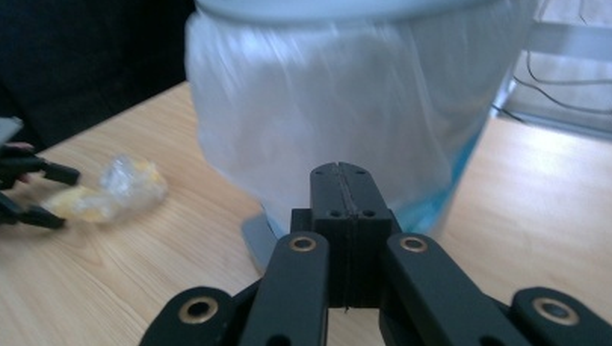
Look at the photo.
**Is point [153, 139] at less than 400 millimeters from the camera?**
No.

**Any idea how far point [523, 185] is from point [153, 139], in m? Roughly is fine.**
0.54 meters

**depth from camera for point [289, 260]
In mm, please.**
Approximately 66 millimeters.

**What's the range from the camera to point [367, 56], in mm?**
Roughly 150 millimeters.

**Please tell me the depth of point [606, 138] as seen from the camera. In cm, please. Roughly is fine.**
It's 140 centimeters away.

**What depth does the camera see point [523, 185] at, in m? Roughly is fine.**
It's 0.39 meters away.

